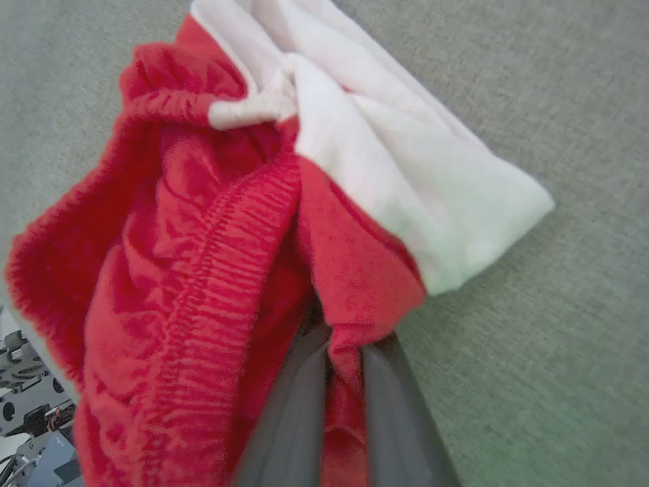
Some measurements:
> Point 573,267 is how far from the camera? [centimeters]
9.2 cm.
> Next, the distance between point 477,313 and point 464,196. [centimeters]
3.7 cm.
> Depth comparison between point 352,250 and point 194,19: which is farther?
Point 194,19.
> Along the viewing direction, how far away is point 477,313? [centimeters]
9.9 cm.
> Estimate the distance between the camera and point 428,192. [centimeters]
8.8 cm.
> How far apart, point to point, are point 428,192 and point 573,267? [centimeters]
4.9 cm.
> How far do you reckon point 194,19 is from point 352,250? [centimeters]
9.3 cm.
> please estimate depth for point 464,196
[centimeters]
8.7 cm.
